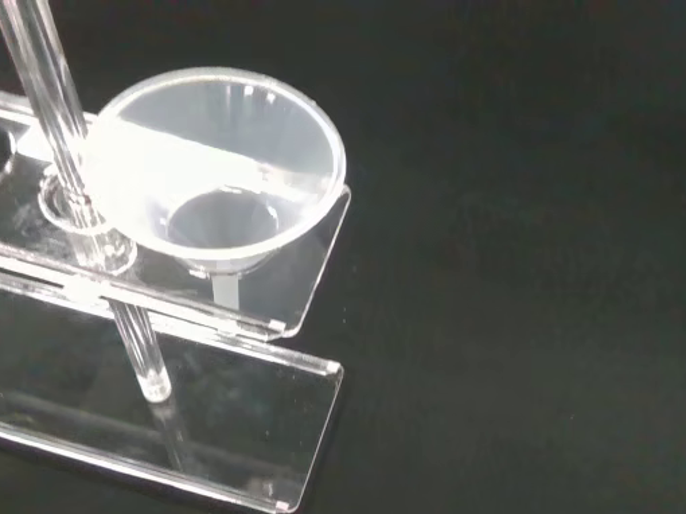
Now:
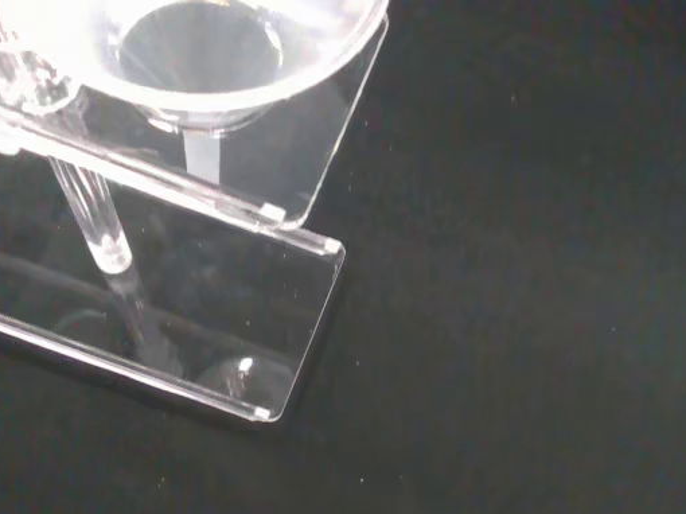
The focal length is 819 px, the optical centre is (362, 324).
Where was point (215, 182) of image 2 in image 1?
[236, 308]
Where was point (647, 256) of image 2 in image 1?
[595, 358]
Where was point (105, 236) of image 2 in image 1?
[151, 370]
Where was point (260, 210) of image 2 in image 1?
[268, 325]
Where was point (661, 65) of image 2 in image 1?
[592, 207]
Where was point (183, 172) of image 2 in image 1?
[213, 303]
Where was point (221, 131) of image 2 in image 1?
[238, 274]
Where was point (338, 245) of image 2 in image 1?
[337, 366]
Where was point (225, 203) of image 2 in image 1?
[243, 322]
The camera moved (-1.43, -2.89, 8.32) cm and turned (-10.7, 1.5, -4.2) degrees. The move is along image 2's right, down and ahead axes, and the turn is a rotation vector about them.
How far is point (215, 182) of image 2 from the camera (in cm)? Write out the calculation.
In image 1: (236, 308)
Lens distortion: small
With the camera's turn undone = (236, 308) rotated by (10.7, -1.5, 4.2) degrees = (218, 142)
Disparity in y = 142 − 182 = -40 px
Pixels from centre = 142 − 324 = -182 px
Depth = (focal length × move down − pixels from centre × move ahead) ÷ disparity = (819 × (-2.89) − (-182) × 8.32) ÷ (-40) = (-2366.91 − (-1514.24)) ÷ (-40) = -852.67 ÷ (-40) = 21.3 cm
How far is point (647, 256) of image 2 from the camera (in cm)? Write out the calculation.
In image 1: (595, 358)
Lens distortion: small
With the camera's turn undone = (595, 358) rotated by (10.7, -1.5, 4.2) degrees = (576, 221)
Disparity in x = 576 − 647 = -71 px
Pixels from centre = 576 − 362 = 214 px
Depth = (focal length × move right − pixels from centre × move ahead) ÷ disparity = (819 × (-1.43) − 214 × 8.32) ÷ (-71) = (-1171.17 − 1780.48) ÷ (-71) = -2951.65 ÷ (-71) = 41.6 cm
